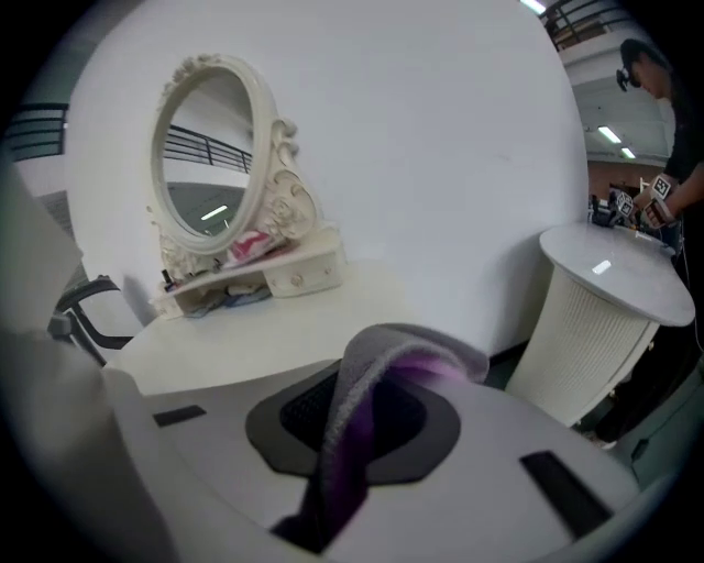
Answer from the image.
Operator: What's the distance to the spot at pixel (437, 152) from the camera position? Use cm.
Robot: 37 cm.
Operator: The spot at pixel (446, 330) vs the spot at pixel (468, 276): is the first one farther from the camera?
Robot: Yes.
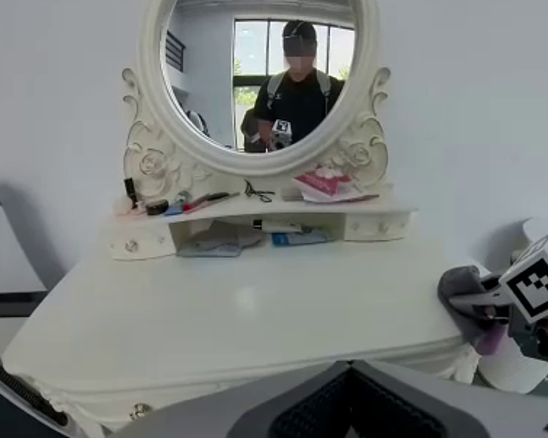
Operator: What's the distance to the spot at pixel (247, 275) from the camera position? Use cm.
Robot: 41 cm.
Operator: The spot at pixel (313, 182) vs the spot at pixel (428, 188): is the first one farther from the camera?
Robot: No.
